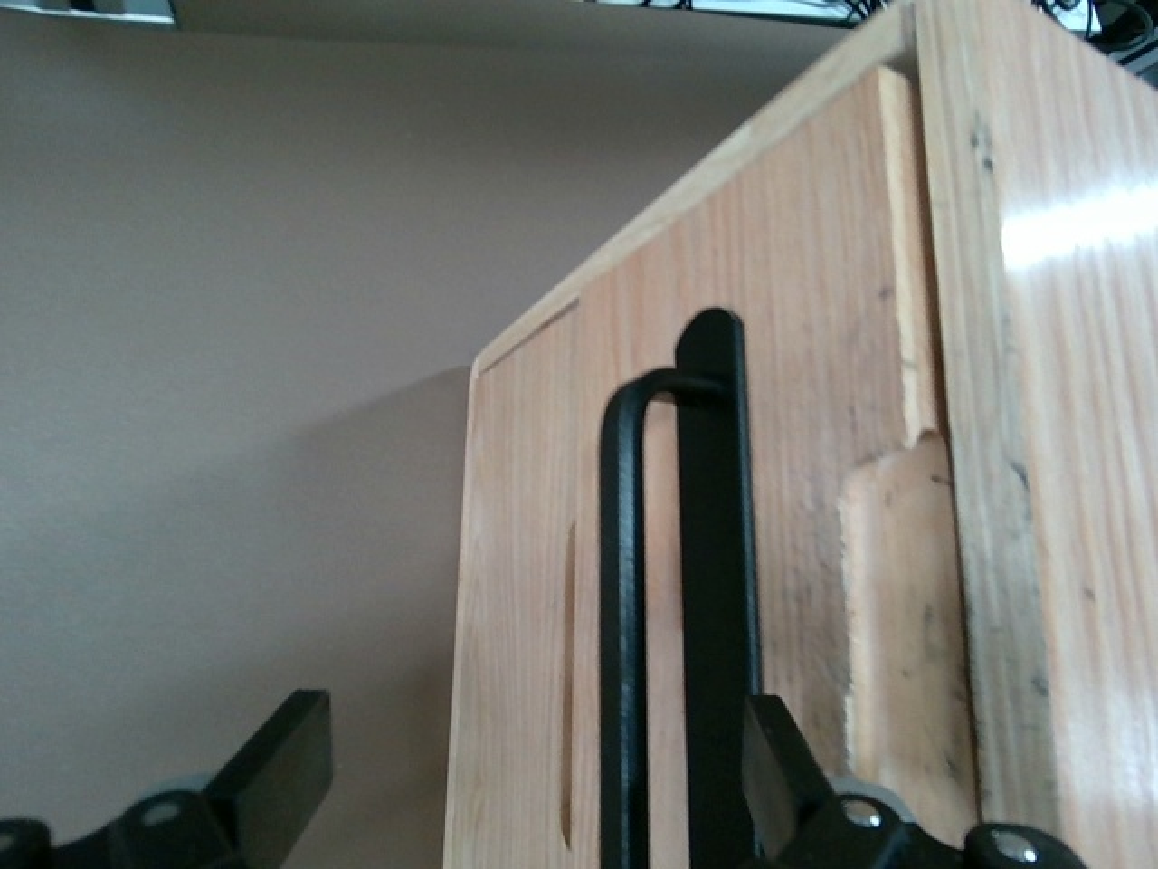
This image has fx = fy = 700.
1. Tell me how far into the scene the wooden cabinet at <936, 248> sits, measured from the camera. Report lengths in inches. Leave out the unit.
5.1
